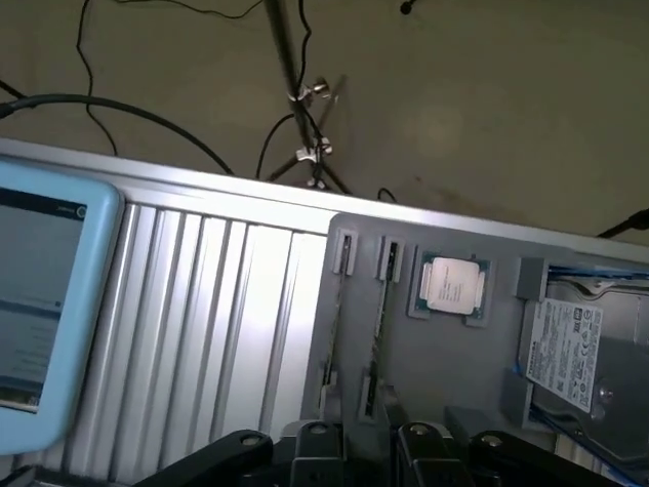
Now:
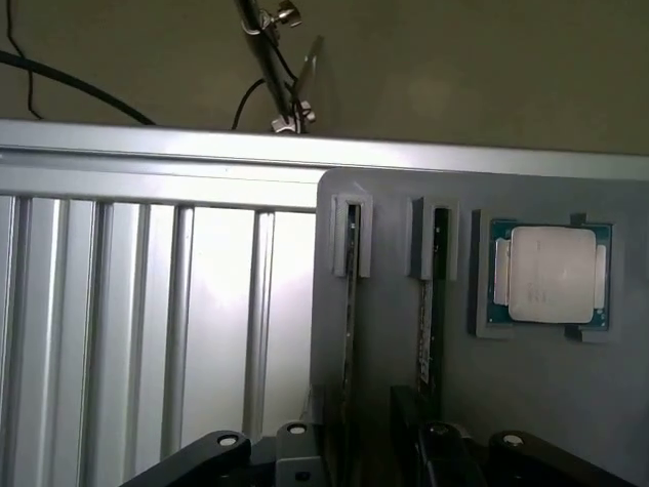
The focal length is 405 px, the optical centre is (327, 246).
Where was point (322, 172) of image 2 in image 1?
[333, 214]
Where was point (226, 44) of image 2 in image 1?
[261, 74]
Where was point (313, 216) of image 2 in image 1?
[325, 238]
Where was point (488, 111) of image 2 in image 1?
[483, 156]
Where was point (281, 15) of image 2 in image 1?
[316, 88]
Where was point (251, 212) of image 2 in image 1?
[290, 232]
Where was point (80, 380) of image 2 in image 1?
[179, 318]
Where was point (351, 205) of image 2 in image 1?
[346, 236]
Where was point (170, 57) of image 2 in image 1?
[212, 81]
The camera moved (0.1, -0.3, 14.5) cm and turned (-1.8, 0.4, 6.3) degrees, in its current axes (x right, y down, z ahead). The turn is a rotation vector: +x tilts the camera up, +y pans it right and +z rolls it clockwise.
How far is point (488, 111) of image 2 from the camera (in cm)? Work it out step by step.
Match in image 1: (483, 156)
Lens distortion: small
Corrected for the turn = (483, 156) rotated by (1.8, -0.4, -6.3) degrees = (469, 126)
Shift in x = 469 - 488 = -19 px
Pixels from centre = 469 - 327 = 142 px
Depth = (focal length × move right - pixels from centre × move ahead) / shift = (405 × 0.1 - 142 × 14.5) / (-19) = (40.5 - 2059) / (-19) = -2018.5 / (-19) = 106.2 cm
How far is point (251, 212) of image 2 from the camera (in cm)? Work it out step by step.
Match in image 1: (290, 232)
Lens distortion: small
Corrected for the turn = (290, 232) rotated by (1.8, -0.4, -6.3) degrees = (285, 224)
Shift in x = 285 - 251 = 34 px
Pixels from centre = 285 - 327 = -42 px
Depth = (focal length × move right - pixels from centre × move ahead) / shift = (405 × 0.1 - (-42) × 14.5) / 34 = (40.5 - (-609)) / 34 = 649.5 / 34 = 19.1 cm
